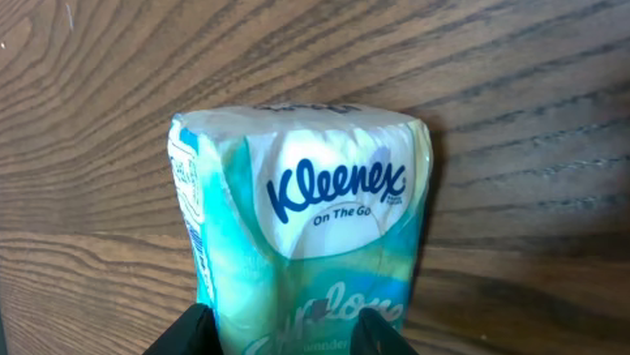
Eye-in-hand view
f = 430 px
> The spot at pixel 290,82 and the spot at pixel 479,55: which of them is farther from the lens?
A: the spot at pixel 479,55
B: the spot at pixel 290,82
B
> Estimate the true distance between the spot at pixel 446,81 and the spot at pixel 478,84. Report lengths in inches.
0.3 inches
> camera to the spot at pixel 478,84 distance pls
A: 5.4 inches
B: 3.7 inches
B
> I'd like the distance from the camera to the spot at pixel 579,262.
A: 3.4 inches
B: 24.3 inches
C: 6.6 inches
D: 12.6 inches
A
> Distance of the spot at pixel 446,81 from the lens?
A: 7.2 inches
B: 3.8 inches
B
> how far away is the spot at pixel 551,1 from the camera in this shot
A: 4.7 inches
B: 3.3 inches
B
